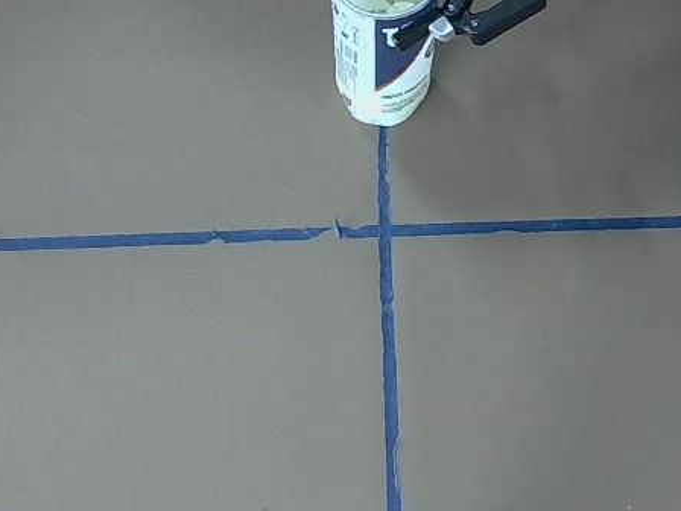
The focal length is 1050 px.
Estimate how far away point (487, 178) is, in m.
0.854
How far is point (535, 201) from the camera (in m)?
0.849
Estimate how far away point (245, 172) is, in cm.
84.8
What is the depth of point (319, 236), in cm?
82.9
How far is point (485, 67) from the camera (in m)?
0.894
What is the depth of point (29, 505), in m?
0.743
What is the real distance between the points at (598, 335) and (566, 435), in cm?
7.8
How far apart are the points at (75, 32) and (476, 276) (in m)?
0.395
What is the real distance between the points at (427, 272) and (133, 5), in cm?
34.8
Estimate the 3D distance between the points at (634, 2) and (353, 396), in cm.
41.2
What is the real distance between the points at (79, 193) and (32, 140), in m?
0.060
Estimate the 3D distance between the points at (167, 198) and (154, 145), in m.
0.047
